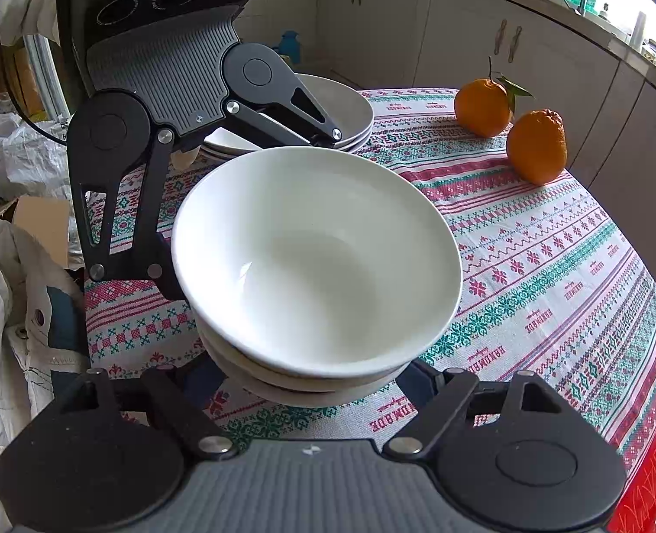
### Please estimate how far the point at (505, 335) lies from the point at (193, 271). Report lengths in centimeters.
21.0 centimeters

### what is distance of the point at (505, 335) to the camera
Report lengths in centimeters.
20.7 centimeters

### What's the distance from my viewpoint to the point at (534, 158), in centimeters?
30.0 centimeters

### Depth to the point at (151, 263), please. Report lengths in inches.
5.2 inches

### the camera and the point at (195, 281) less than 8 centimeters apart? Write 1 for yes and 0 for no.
0

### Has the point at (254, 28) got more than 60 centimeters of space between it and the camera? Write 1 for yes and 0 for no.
1

